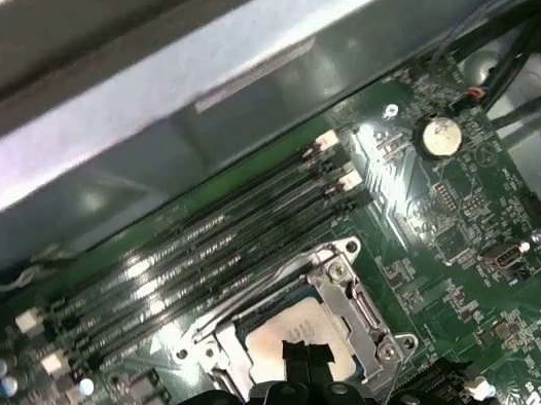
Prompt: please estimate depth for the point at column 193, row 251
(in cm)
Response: 19.2 centimeters

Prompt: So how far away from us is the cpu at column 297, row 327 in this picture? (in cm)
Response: 18.8 centimeters

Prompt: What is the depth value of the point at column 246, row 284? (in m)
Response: 0.194 meters

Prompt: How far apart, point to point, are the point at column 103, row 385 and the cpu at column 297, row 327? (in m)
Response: 0.094 meters

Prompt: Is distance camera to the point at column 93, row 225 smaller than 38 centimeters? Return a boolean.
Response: true

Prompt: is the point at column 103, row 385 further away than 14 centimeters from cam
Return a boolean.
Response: true

